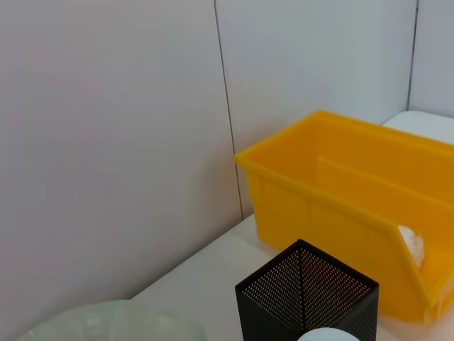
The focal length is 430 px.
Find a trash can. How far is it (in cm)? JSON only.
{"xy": [333, 206], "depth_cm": 37.1}
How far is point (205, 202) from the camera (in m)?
0.51
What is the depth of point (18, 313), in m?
0.39
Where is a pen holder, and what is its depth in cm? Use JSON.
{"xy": [305, 302], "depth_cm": 37.5}
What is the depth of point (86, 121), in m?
0.38
